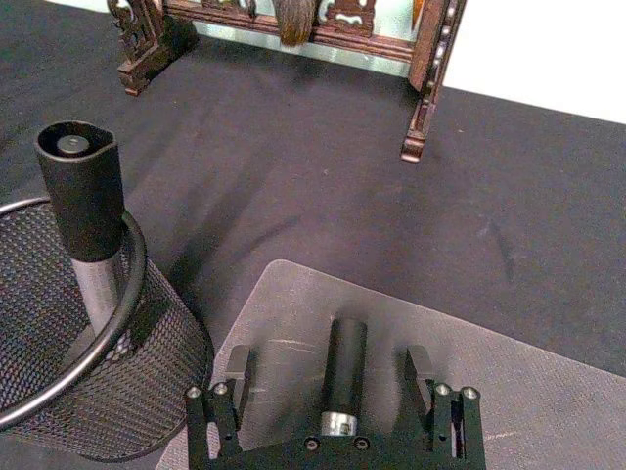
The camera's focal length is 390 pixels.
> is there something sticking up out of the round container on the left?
yes, a black and silver cylindrical thing is sticking out of it.
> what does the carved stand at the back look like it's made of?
it looks like it's made of dark reddish-brown wood.
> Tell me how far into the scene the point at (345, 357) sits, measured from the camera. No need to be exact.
7 inches.
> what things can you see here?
a mesh bin, two black and silver cylinders, a grey mat, a carved wooden stand with a brush hanging on it, and a gripper
